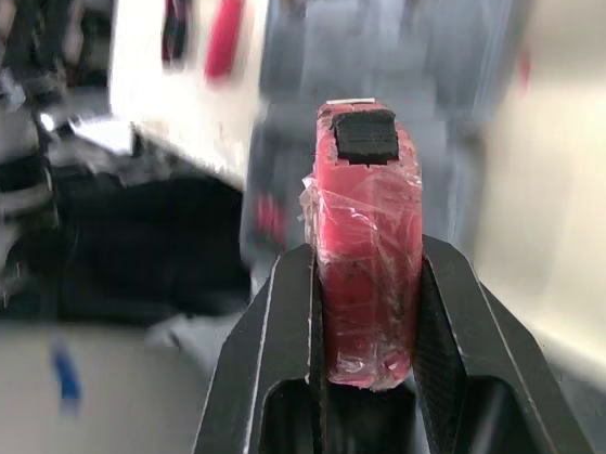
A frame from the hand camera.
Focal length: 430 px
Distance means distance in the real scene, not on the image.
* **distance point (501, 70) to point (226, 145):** 27.7 cm
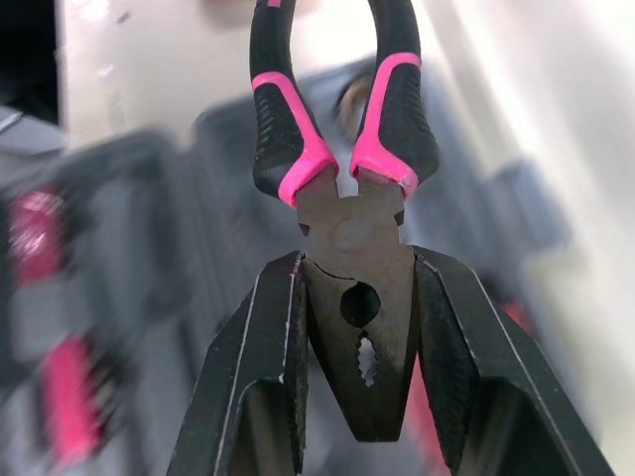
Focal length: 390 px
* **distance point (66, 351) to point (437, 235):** 16.7 cm
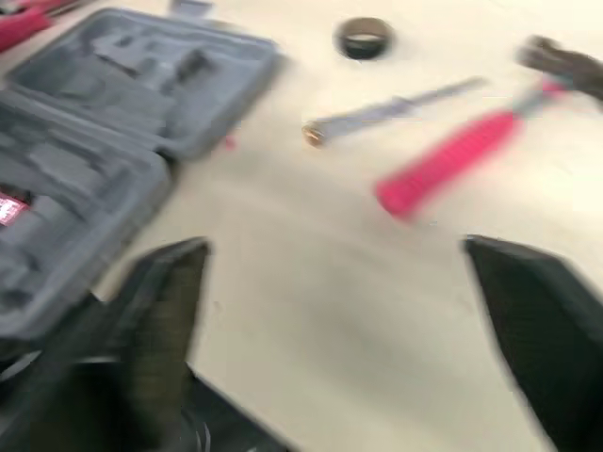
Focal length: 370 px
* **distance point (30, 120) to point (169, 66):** 10.8 cm
